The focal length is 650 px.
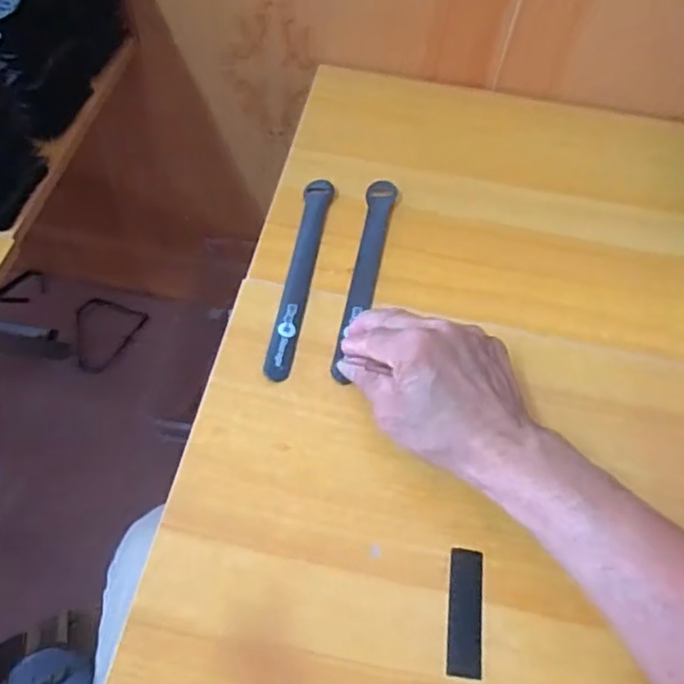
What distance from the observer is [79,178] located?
1001 millimetres

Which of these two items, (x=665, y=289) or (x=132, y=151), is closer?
(x=665, y=289)

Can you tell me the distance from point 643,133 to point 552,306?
0.26 m

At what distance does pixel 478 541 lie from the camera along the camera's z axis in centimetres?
40.6

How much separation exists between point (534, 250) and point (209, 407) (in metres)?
0.29

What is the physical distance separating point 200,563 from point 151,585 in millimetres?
30

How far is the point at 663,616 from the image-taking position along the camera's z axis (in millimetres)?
307

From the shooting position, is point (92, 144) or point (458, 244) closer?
point (458, 244)

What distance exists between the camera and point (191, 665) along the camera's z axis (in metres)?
0.35

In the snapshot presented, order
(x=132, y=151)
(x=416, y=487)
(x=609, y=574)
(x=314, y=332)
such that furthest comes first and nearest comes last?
(x=132, y=151)
(x=314, y=332)
(x=416, y=487)
(x=609, y=574)

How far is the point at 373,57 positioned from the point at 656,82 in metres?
0.27

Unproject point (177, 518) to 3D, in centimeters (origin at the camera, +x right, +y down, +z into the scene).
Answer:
(-10.1, 10.9, 39.8)

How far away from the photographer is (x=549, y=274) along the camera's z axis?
530mm

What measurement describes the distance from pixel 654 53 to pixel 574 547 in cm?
47.6

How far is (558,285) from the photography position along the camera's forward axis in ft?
1.72

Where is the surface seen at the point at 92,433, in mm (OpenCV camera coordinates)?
(-394, 145, 1013)

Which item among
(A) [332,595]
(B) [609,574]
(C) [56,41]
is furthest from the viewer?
(C) [56,41]

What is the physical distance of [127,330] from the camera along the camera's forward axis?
3.491ft

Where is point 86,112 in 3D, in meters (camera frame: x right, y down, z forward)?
(-0.245, -0.219, 0.603)

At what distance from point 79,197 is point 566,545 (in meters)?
0.92

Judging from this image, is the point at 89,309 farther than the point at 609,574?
Yes

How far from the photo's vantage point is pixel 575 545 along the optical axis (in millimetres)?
338

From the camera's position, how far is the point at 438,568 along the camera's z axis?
15.70 inches
